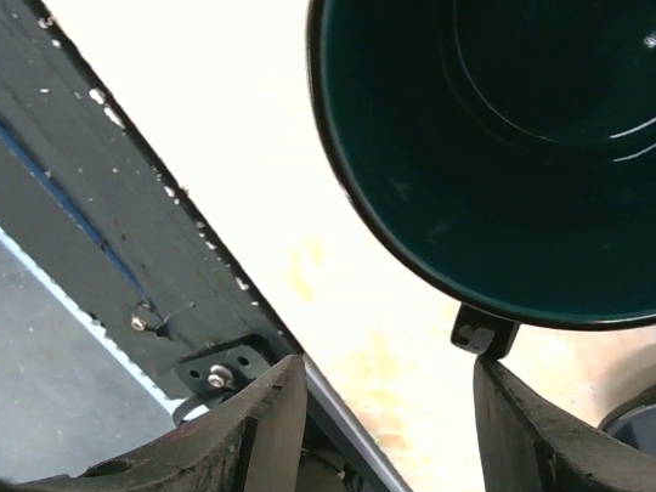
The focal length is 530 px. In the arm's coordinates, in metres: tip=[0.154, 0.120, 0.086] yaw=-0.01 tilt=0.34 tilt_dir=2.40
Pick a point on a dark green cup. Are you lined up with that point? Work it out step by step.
Dark green cup: at (601, 154)
Going straight down, the gripper lands at: (442, 233)
Error right in the picture ≈ 0.051 m
Error up in the picture ≈ 0.045 m
Picture right, in the arm's axes = (cos(yaw), sin(yaw)) = (cos(-0.01), sin(-0.01)) = (1.000, -0.010)
Picture up, in the arm's axes = (-sin(yaw), cos(yaw)) = (0.010, 1.000)
Move = error right × picture right + error up × picture up = 0.051 × (1.000, -0.010) + 0.045 × (0.010, 1.000) = (0.051, 0.044) m
Target = tip + move = (0.154, 0.120) + (0.051, 0.044) = (0.205, 0.164) m
Distance to move = √(0.051² + 0.044²) = 0.067 m
Lined up (within 0.02 m)? 0.067 ≥ 0.02, so no
